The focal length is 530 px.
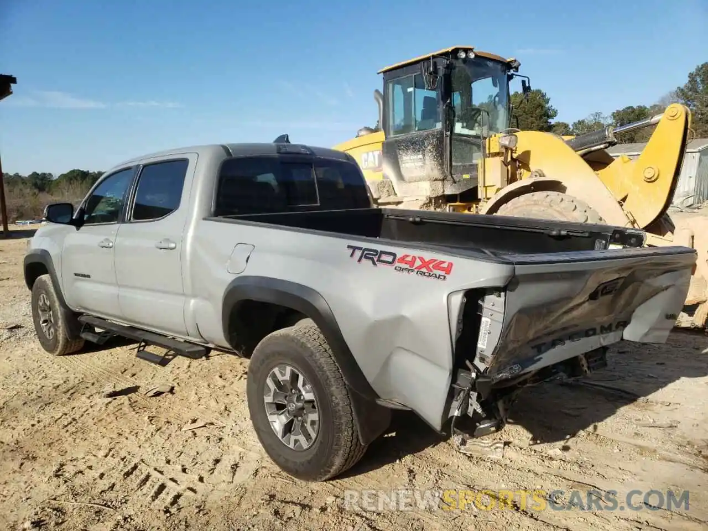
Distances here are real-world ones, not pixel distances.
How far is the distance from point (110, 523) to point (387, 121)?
7.19 m

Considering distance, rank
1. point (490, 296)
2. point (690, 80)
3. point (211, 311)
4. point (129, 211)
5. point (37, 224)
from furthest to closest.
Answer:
point (690, 80)
point (37, 224)
point (129, 211)
point (211, 311)
point (490, 296)

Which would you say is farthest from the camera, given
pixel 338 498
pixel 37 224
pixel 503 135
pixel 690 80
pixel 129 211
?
pixel 690 80

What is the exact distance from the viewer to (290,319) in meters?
3.65

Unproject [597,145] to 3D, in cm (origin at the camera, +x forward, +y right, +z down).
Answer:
(707, 323, -160)

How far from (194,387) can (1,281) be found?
7.69 metres

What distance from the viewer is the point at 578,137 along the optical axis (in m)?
7.30

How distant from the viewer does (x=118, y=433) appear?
12.7 feet

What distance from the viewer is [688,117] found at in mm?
6195

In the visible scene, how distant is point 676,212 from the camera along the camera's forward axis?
69.5ft

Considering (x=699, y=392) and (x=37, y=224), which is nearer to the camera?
(x=699, y=392)

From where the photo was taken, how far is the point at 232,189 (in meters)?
4.05

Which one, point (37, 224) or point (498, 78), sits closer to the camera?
point (498, 78)

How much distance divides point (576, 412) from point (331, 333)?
7.24 ft

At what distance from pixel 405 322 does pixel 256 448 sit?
1708 millimetres

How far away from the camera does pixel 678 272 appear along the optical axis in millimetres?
3357

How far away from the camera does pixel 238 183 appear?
4090mm

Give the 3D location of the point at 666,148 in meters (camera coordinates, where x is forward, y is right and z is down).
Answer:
(6.28, 3.69, -1.38)

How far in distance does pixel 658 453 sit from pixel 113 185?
481 cm

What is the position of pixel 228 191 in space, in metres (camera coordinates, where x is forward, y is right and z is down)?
(4.02, -0.95, -0.56)

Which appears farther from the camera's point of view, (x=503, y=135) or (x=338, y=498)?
(x=503, y=135)

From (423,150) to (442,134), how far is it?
0.39 m

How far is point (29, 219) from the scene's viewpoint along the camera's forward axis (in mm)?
27797
